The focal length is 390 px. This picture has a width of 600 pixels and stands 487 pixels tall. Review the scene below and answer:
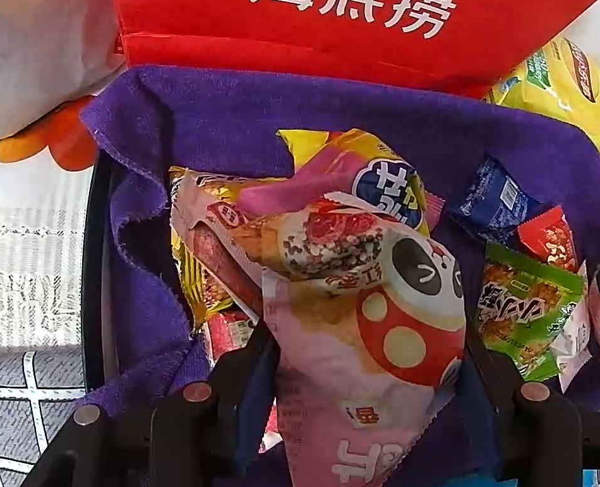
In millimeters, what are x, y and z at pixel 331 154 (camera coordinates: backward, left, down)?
(-153, -12, -36)

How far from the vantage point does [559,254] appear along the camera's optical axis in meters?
0.20

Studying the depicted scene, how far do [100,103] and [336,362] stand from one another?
15.9 cm

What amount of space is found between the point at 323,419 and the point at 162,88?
0.17 meters

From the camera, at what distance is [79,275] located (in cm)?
17.7

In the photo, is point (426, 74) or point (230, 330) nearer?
point (230, 330)

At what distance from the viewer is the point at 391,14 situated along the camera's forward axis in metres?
0.16

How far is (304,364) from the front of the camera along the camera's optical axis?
98 millimetres

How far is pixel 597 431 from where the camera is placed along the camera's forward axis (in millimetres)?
59

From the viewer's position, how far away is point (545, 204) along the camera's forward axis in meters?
0.24

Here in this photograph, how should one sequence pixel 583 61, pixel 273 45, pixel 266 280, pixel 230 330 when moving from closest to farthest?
pixel 266 280
pixel 230 330
pixel 273 45
pixel 583 61

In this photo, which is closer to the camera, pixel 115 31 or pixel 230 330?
pixel 230 330

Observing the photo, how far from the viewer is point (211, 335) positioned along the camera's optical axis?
0.16m

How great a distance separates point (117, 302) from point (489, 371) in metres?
0.15

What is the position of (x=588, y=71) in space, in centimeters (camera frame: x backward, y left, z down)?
(-25.2, -25.4, -15.5)

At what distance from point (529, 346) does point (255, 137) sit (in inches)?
7.25

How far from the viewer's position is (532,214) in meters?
0.23

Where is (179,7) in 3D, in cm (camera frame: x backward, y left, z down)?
(-15.2, 6.1, -10.7)

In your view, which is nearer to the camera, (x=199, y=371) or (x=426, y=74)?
(x=199, y=371)

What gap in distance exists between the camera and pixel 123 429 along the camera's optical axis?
0.08m

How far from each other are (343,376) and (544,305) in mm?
133

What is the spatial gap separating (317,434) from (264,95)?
165mm

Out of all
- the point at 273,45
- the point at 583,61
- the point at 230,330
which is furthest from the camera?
the point at 583,61
